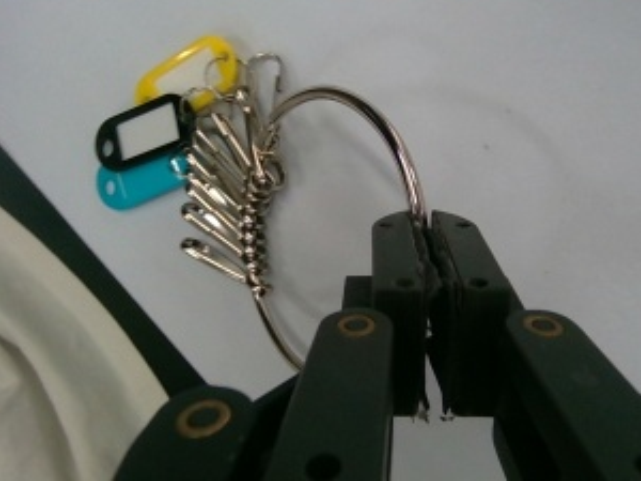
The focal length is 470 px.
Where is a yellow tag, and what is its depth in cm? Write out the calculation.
Location: (201, 69)
Opposite edges: (172, 55), (204, 106)
Apparent size = sqrt((204 - 172)^2 + (106 - 55)^2) = 60 px
True size ≈ 2.3 cm
Distance from the camera = focal length * true size / apparent size = 470 * 2.3 / 60 = 18.0 cm
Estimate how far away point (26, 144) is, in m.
0.194
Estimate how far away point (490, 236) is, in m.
0.157
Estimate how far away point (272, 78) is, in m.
0.167
